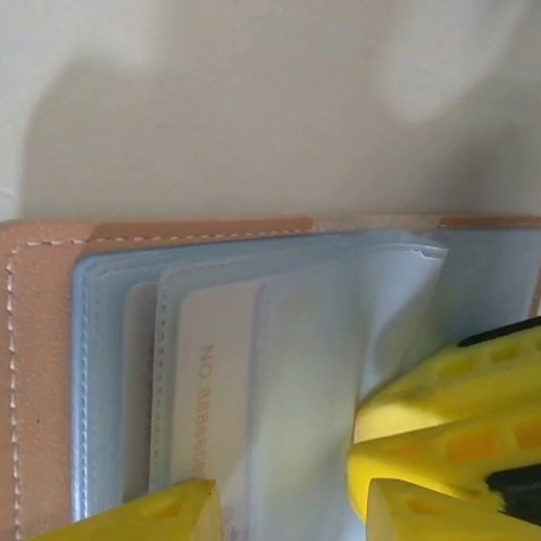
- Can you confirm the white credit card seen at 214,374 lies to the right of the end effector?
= No
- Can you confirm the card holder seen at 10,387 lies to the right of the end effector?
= No
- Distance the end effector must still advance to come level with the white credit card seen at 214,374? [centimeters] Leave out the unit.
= 1.3
